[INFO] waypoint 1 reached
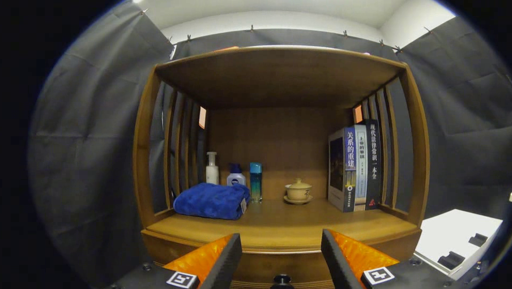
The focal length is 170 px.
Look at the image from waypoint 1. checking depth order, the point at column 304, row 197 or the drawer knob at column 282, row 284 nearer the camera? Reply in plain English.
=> The drawer knob at column 282, row 284 is nearer the lens.
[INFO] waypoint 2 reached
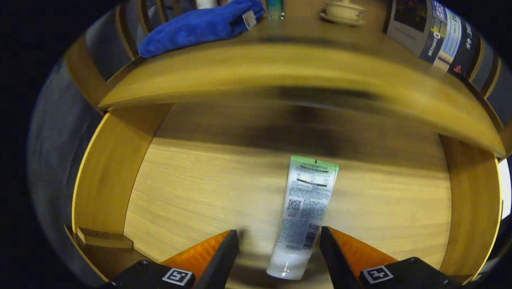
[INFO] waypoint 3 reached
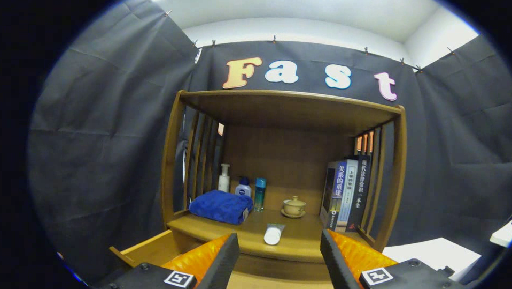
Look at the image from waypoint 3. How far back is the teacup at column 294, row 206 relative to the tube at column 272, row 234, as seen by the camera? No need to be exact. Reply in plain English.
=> Approximately 19 cm.
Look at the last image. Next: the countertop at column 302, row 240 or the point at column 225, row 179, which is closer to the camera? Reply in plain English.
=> The countertop at column 302, row 240 is closer to the camera.
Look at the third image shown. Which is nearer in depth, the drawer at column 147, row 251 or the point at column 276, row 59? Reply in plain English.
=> Should be the drawer at column 147, row 251.
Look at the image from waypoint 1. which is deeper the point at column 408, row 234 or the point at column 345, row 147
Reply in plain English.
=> The point at column 345, row 147, by depth.
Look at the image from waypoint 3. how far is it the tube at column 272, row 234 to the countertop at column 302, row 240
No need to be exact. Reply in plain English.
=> I'd say 9 cm.
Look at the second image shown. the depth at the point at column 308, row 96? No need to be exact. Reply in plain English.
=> I'd say 11 cm.
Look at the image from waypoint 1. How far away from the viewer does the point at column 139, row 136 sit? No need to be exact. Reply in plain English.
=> 30 cm.
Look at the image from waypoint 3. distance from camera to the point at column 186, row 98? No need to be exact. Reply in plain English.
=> Roughly 49 cm from the viewpoint.
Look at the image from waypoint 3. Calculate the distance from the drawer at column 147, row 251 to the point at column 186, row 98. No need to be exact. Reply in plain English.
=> My estimate is 50 cm.
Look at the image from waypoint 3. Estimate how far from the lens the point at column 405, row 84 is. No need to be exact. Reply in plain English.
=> The depth is 117 cm.
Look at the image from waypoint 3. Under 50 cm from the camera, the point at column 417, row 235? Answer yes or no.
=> no
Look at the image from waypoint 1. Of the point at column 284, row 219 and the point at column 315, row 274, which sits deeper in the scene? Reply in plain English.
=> My answer is the point at column 284, row 219.
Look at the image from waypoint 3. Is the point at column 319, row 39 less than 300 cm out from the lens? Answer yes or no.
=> yes
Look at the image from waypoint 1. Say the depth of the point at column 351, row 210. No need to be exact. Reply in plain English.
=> The point at column 351, row 210 sits about 37 cm away.
